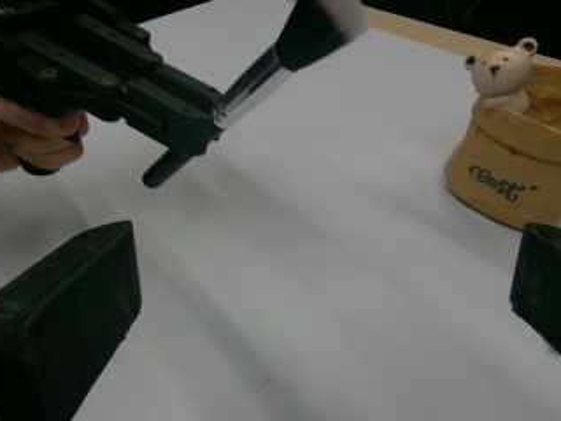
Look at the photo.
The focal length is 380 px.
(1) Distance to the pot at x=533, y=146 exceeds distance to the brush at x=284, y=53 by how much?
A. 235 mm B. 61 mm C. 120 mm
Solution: B
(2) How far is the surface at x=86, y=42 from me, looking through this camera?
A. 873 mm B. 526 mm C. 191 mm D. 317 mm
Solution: C
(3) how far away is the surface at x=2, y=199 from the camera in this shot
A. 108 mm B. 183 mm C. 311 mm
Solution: C
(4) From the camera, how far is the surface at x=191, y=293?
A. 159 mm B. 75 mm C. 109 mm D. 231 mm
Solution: D
